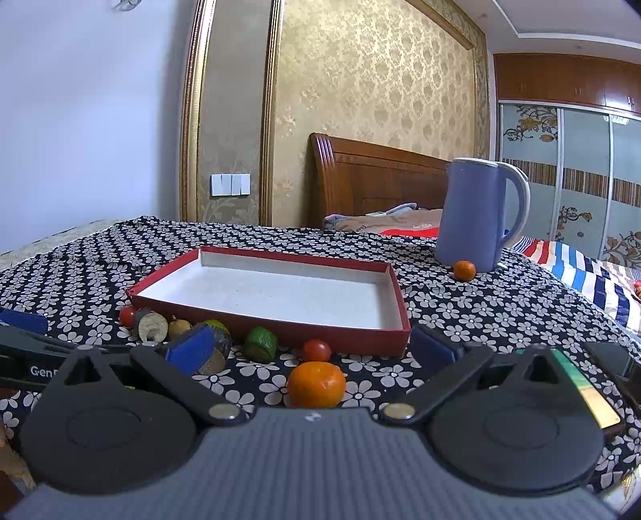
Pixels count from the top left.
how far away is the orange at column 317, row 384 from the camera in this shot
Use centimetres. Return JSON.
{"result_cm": 20.1}

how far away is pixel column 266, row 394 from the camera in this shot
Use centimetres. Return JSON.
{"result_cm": 22.3}

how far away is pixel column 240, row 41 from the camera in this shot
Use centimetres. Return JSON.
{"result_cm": 103.7}

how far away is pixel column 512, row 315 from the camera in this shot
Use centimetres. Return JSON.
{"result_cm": 36.1}

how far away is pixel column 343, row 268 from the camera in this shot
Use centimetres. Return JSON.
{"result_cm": 46.0}

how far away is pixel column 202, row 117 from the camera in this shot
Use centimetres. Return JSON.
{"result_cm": 105.9}

